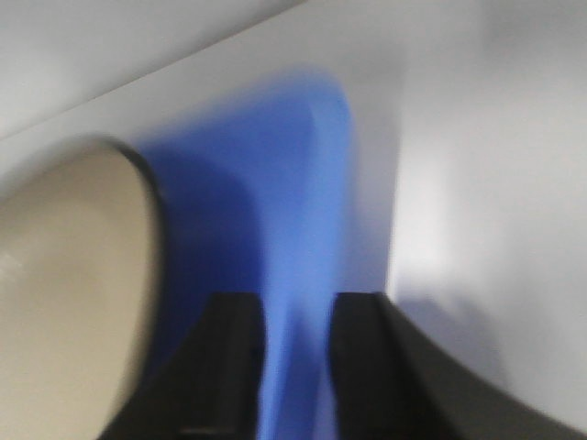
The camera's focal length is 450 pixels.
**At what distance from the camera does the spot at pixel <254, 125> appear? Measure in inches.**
That's 10.0 inches.

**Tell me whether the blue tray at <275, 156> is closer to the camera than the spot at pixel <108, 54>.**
yes

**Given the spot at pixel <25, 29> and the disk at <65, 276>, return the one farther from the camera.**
Farther: the spot at pixel <25, 29>

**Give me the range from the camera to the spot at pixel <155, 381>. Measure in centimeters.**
Maybe 7.5 centimeters.

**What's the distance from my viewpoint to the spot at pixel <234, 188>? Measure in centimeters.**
Maybe 25.0 centimeters.

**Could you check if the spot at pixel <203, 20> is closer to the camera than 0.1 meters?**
no

